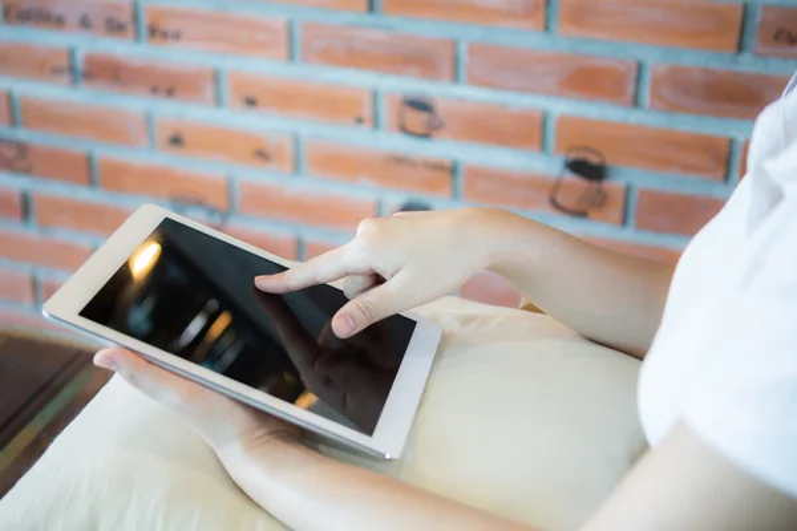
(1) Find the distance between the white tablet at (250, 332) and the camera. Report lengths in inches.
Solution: The range from the camera to the white tablet at (250, 332) is 37.4 inches.
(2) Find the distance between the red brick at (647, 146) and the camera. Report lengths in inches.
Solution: The range from the camera to the red brick at (647, 146) is 51.6 inches.
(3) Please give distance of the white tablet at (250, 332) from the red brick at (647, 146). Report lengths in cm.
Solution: The straight-line distance between the white tablet at (250, 332) and the red brick at (647, 146) is 51.5 centimeters.
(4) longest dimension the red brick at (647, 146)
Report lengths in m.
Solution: The longest measurement of the red brick at (647, 146) is around 0.161 meters.
